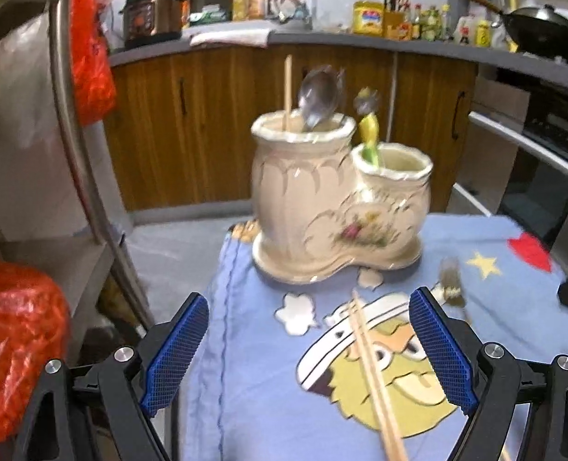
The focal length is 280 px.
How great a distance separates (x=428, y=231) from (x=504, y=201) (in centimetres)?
40.4

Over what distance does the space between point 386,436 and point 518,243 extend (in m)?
0.333

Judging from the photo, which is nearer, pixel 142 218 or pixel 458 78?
pixel 458 78

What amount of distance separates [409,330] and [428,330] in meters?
0.165

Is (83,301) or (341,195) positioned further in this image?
(83,301)

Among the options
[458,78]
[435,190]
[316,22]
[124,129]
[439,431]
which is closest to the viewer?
[439,431]

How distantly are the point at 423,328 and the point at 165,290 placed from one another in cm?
99.9

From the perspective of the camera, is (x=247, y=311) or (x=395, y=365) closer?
(x=395, y=365)

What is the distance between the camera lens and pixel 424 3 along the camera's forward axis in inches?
37.98

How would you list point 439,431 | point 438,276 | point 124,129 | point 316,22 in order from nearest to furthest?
point 439,431 < point 438,276 < point 124,129 < point 316,22

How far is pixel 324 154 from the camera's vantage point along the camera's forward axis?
20.2 cm

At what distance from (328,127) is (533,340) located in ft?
0.985

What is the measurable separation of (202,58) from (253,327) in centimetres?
97.7

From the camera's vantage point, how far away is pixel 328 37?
847 millimetres

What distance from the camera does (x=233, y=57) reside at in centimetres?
87.8

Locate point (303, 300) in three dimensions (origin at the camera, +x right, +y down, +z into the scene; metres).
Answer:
(0.018, 0.066, 0.265)

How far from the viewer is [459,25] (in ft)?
3.001

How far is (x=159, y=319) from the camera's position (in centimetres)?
84.4

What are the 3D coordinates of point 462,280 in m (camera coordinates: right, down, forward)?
(0.198, 0.059, 0.269)

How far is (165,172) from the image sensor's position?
111.1cm

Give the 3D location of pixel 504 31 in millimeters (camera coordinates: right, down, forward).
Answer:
(963, -891, 733)

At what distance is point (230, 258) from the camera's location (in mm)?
307

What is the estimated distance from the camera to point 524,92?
1.300ft
